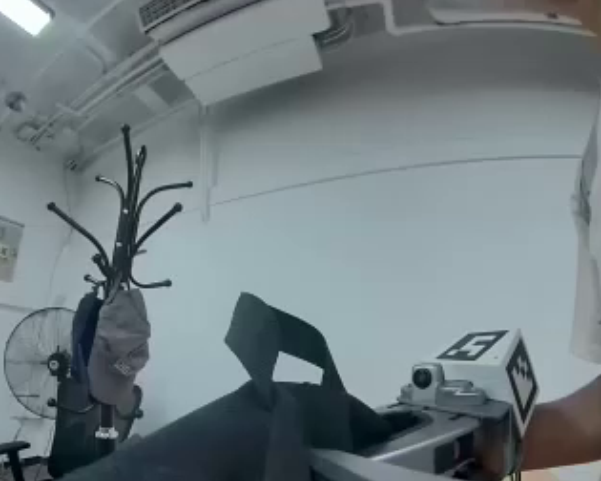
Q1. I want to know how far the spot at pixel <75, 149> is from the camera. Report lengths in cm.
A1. 258.5

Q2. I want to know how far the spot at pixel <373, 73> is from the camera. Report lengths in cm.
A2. 179.3

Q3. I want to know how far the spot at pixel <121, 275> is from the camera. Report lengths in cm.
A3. 61.9

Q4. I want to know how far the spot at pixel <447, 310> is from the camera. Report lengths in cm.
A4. 124.8

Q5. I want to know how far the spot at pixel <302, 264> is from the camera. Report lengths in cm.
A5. 155.0

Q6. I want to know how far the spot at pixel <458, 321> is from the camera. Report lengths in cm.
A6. 121.6

